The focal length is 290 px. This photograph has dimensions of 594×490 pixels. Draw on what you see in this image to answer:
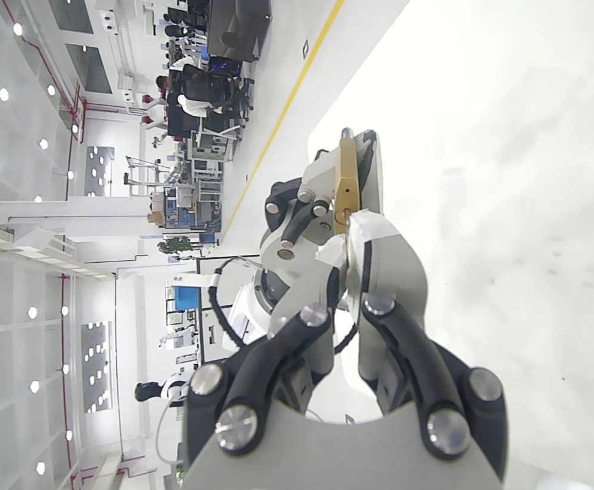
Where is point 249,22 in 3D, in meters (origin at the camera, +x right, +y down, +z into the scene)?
(-0.557, -2.632, 3.278)

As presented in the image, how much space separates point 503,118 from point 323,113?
201.8cm

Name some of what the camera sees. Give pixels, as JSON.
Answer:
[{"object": "padlock", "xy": [346, 179]}]

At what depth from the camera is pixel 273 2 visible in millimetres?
3168

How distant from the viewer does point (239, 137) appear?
4.975 metres

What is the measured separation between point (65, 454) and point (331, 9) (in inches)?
299.57

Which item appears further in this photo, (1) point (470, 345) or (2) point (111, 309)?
(2) point (111, 309)

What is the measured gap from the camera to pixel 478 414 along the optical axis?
62 millimetres

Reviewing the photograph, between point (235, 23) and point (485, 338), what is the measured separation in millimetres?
4151

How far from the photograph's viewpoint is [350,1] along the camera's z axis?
1673 millimetres

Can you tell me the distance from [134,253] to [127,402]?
9.559ft

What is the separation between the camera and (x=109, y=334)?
5971mm

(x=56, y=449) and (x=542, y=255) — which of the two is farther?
(x=56, y=449)

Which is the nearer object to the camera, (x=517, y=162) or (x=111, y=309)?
(x=517, y=162)

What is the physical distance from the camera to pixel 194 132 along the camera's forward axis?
15.376 feet

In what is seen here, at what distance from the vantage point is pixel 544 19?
213 mm

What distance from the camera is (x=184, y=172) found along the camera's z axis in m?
5.818

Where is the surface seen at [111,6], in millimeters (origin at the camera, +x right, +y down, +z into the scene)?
(-3034, -3864, 4536)
